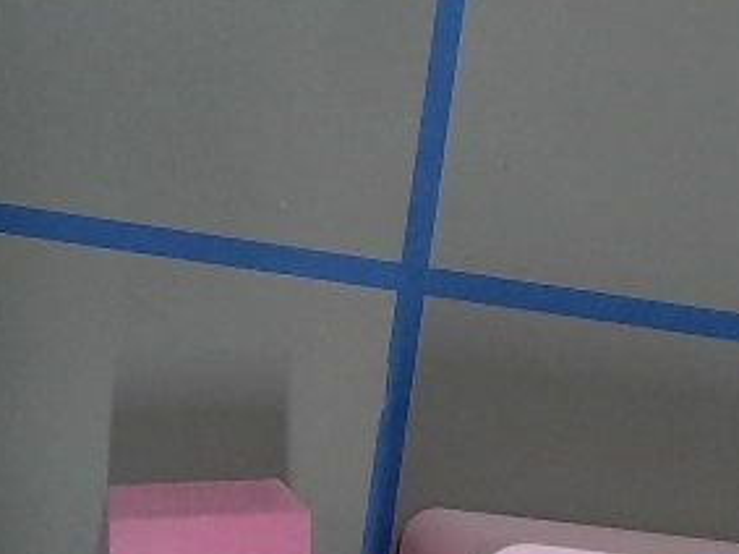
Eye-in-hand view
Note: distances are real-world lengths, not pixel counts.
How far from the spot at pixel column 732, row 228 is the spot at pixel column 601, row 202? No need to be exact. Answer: around 5cm
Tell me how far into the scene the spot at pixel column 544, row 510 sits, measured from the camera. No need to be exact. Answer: around 44cm
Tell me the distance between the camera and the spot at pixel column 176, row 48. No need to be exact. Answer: around 41cm
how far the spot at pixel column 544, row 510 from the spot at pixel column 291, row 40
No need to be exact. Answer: around 19cm
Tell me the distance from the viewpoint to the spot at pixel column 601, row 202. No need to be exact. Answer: around 45cm
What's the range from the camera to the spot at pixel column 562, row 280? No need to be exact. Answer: around 45cm
